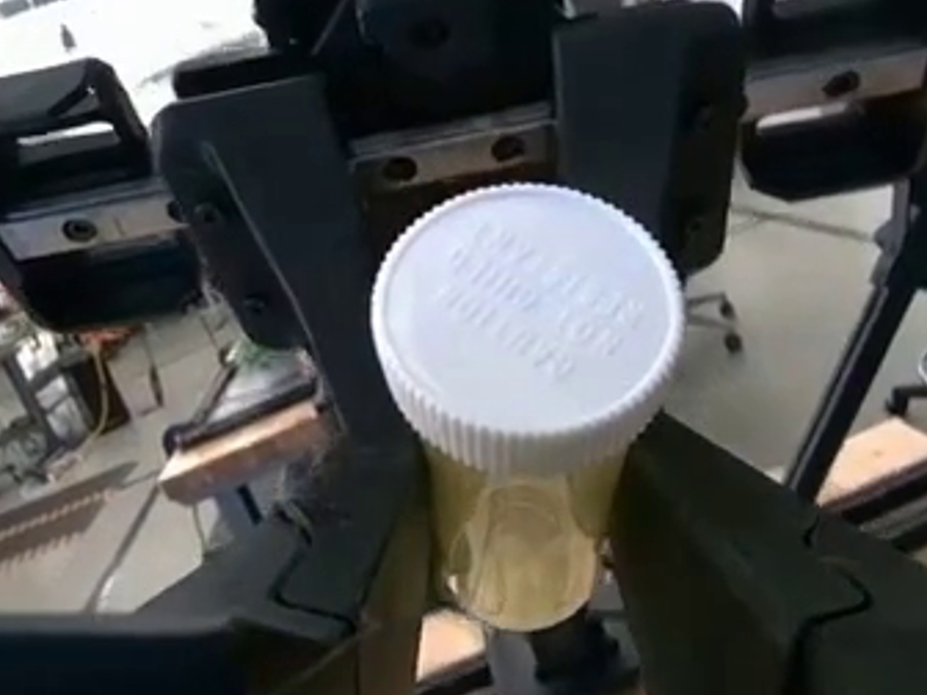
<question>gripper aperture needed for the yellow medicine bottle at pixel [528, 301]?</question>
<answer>0.9 inches</answer>
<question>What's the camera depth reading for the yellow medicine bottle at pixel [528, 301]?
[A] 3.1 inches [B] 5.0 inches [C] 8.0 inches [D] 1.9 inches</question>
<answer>A</answer>
